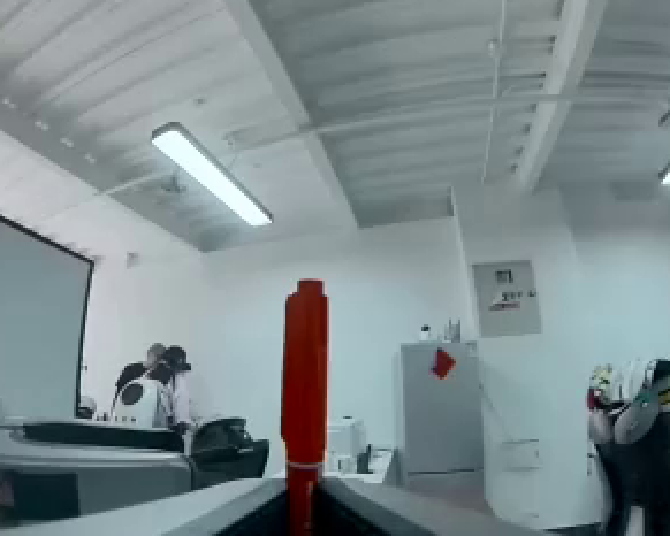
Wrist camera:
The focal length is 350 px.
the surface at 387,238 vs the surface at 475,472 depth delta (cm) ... 125
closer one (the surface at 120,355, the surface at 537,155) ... surface at 537,155
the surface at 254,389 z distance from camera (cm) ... 296
